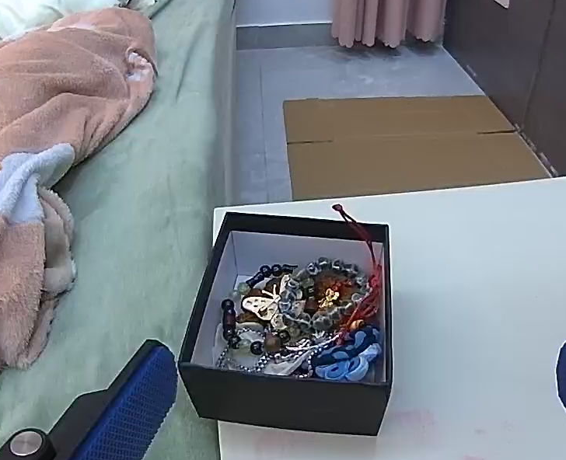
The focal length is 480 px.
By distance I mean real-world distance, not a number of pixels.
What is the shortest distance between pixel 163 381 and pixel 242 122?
4.388 feet

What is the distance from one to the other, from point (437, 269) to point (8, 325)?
1.035 ft

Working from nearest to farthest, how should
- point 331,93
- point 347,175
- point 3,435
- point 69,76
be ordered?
point 3,435 < point 69,76 < point 347,175 < point 331,93

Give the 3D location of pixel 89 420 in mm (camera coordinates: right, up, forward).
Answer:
(-38, -36, 81)

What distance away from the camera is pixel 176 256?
14.83 inches

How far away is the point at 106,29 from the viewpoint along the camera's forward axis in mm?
595

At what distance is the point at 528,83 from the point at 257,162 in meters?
0.80

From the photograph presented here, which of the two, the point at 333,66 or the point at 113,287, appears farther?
the point at 333,66

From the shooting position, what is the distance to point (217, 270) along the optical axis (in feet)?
0.96

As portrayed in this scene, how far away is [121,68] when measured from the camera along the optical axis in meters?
0.58

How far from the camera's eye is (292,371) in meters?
0.26

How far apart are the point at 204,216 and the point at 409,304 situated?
0.20m

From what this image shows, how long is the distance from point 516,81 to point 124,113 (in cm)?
119.4

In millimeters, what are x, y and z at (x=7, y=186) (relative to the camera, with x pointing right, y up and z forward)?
(-220, 31, 333)

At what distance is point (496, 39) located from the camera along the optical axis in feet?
4.40

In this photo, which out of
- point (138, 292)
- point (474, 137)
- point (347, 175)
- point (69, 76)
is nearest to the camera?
point (138, 292)

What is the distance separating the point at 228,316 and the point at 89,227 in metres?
0.18

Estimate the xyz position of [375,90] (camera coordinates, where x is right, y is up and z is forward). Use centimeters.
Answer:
(29.6, 46.1, 151.1)

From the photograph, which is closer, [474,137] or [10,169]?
[10,169]

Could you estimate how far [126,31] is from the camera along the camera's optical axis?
61.2cm

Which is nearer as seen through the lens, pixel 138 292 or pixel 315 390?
pixel 315 390

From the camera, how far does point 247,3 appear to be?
168.2cm

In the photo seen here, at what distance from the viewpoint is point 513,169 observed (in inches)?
45.85
